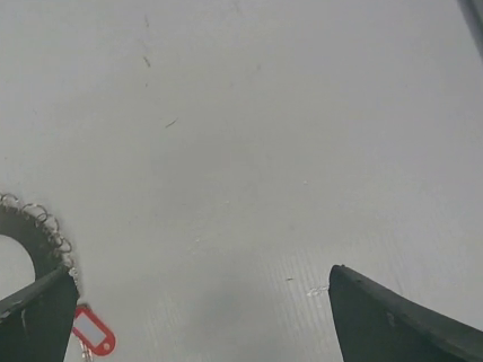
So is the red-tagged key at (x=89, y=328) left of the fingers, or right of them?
Left.

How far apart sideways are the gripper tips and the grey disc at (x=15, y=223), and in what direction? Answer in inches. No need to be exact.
Left by 7in.

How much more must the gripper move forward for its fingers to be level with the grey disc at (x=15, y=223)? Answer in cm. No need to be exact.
17cm.

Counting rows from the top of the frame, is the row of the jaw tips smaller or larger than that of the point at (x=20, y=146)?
Larger.

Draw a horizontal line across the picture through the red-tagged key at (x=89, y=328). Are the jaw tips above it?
Yes.

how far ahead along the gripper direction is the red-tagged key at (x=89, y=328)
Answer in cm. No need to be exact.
9cm.

